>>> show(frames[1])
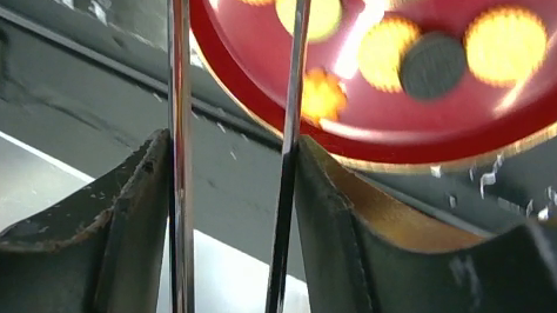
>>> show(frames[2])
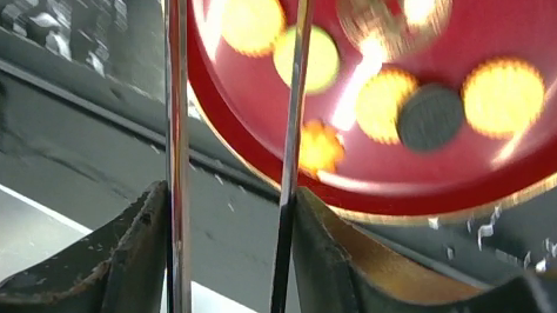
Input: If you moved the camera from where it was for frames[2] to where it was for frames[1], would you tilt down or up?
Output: Down.
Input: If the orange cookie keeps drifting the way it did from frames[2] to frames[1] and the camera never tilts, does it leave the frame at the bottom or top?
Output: Top.
